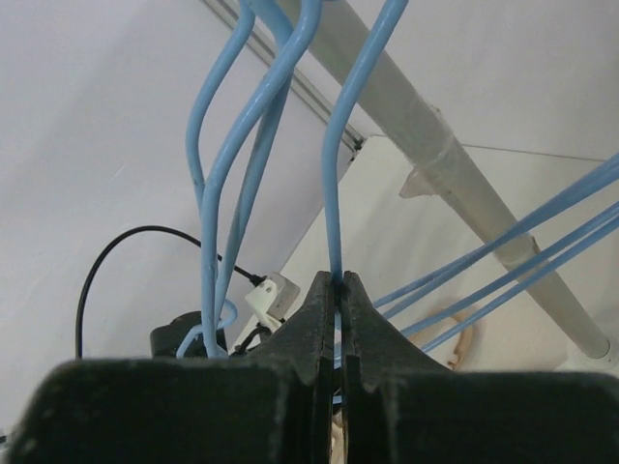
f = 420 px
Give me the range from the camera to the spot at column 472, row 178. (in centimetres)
17.3 cm
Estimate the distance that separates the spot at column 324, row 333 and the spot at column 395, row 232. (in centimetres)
59.4 cm
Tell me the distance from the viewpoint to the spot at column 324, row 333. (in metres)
0.090 m
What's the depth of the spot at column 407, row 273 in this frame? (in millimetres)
609 mm
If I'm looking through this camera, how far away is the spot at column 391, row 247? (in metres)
0.658 m
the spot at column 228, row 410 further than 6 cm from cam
No
